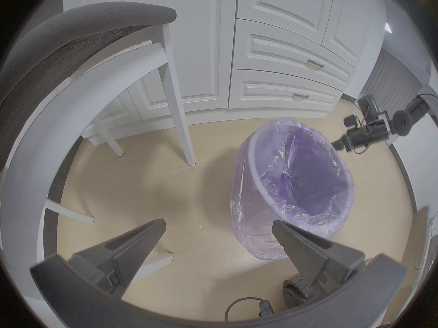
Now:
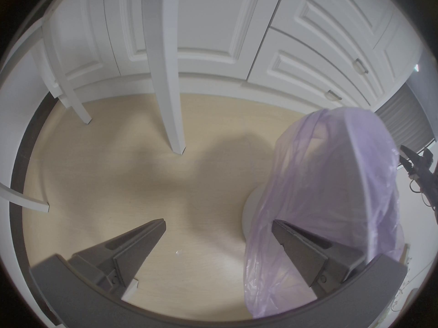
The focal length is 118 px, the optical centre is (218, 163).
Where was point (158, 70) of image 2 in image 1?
[178, 124]
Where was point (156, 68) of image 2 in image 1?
[177, 123]
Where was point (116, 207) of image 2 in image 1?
[155, 205]
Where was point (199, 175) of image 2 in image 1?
[207, 176]
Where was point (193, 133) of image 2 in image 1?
[199, 151]
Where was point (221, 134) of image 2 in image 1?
[218, 148]
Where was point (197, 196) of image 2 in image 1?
[208, 189]
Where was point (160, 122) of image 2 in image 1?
[176, 148]
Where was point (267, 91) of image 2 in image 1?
[245, 110]
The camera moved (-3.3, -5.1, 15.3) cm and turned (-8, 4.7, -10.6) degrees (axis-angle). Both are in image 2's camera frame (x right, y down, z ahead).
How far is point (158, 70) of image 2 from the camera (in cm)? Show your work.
Same point in image 1: (178, 124)
Lens distortion: too large to triangulate
Estimated depth ≈ 10.0 cm
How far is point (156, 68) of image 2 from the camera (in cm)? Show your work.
Same point in image 1: (177, 123)
Lens distortion: too large to triangulate
Estimated depth ≈ 9.7 cm
